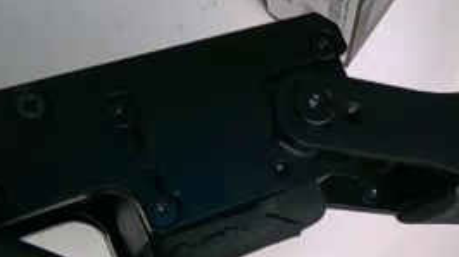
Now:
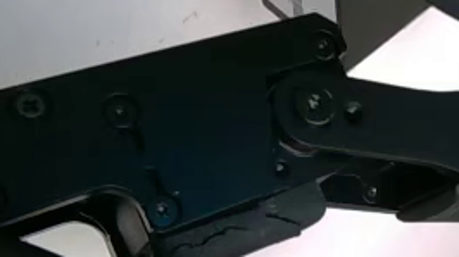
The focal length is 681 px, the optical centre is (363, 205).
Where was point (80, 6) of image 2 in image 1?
out of view
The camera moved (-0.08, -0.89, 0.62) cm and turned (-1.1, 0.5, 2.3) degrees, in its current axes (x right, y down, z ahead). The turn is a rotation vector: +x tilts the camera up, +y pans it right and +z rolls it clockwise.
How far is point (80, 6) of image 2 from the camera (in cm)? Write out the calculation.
In image 1: out of view, so can't triangulate
Depth ≈ 20.7 cm
